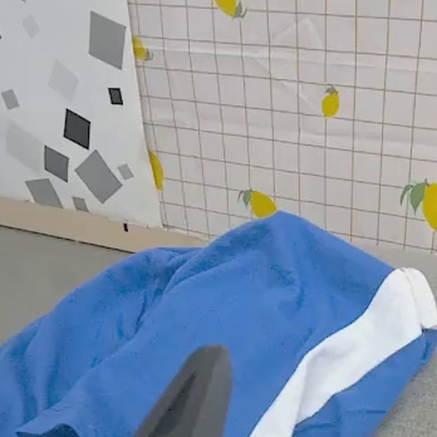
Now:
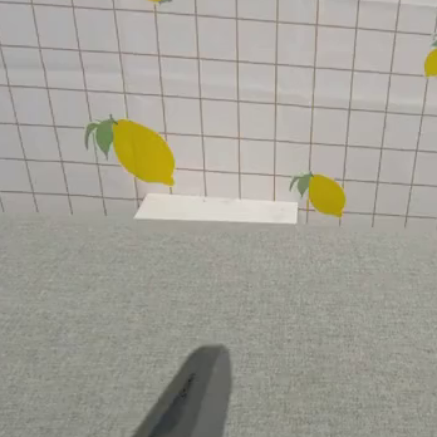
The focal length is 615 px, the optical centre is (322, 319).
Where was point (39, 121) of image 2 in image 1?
[369, 179]
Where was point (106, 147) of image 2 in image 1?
[416, 204]
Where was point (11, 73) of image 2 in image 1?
[356, 141]
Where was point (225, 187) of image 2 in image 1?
out of view
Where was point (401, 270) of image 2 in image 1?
out of view
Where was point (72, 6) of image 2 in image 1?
[414, 93]
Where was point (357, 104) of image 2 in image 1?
out of view
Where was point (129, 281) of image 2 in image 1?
out of view
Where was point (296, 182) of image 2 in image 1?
out of view
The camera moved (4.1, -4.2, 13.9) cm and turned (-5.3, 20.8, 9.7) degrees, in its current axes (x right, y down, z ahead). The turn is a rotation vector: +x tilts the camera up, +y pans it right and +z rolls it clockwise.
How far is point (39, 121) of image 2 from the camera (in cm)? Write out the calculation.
Match in image 1: (369, 179)
Lens distortion: small
Corrected for the turn = (369, 179) rotated by (5.3, -20.8, -9.7) degrees = (108, 123)
Parallax in x = 108 - 39 = 69 px
Pixels from centre = 108 - 322 = -214 px
Depth = (focal length * move right - pixels from centre * move ahead) / parallax = (615 * 4.1 - (-214) * 13.9) / 69 = (2521.5 - (-2974.6)) / 69 = 5496.1 / 69 = 79.7 cm
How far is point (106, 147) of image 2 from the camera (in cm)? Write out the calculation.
Match in image 1: (416, 204)
Lens distortion: small
Corrected for the turn = (416, 204) rotated by (5.3, -20.8, -9.7) degrees = (164, 146)
Parallax in x = 164 - 106 = 58 px
Pixels from centre = 164 - 322 = -158 px
Depth = (focal length * move right - pixels from centre * move ahead) / parallax = (615 * 4.1 - (-158) * 13.9) / 58 = (2521.5 - (-2196.2)) / 58 = 4717.7 / 58 = 81.3 cm
